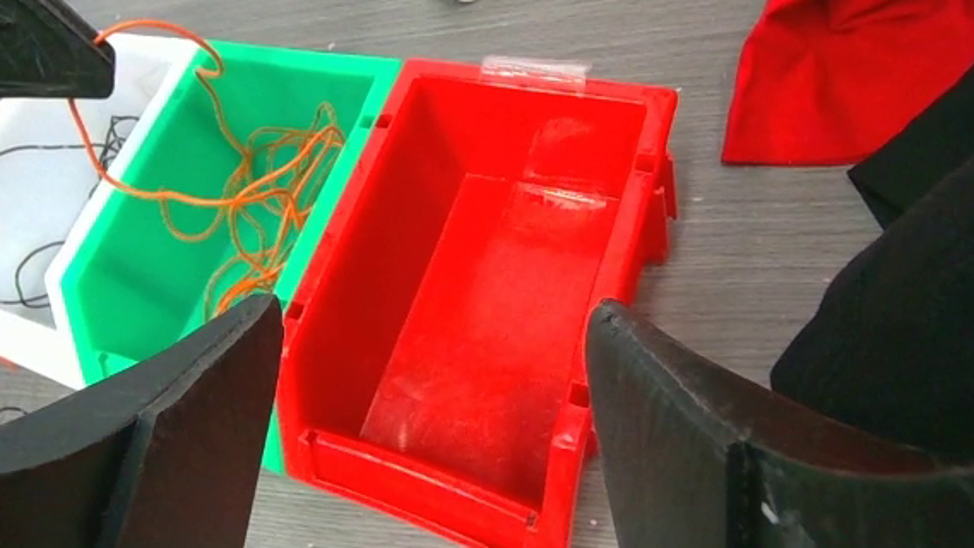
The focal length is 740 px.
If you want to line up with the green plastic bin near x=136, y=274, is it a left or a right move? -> Left.
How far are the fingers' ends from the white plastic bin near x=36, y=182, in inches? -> Approx. 14.6 inches.
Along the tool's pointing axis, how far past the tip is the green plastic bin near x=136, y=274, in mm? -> Approx. 129 millimeters.
